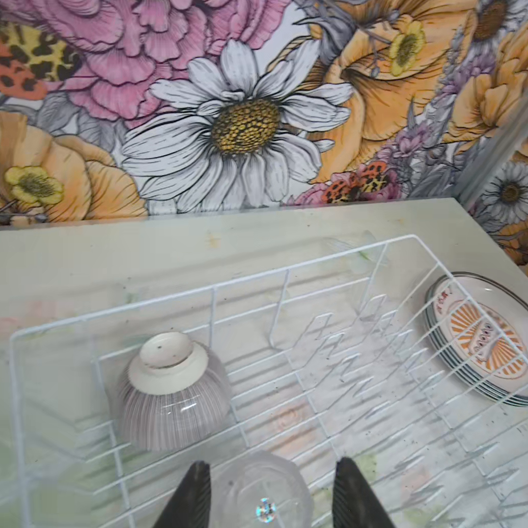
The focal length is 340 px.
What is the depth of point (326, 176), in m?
0.624
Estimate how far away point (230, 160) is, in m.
0.523
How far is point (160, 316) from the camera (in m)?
0.422
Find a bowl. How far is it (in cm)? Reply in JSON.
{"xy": [172, 401], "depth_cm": 29.1}
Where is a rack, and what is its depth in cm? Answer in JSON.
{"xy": [518, 507], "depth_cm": 38.4}
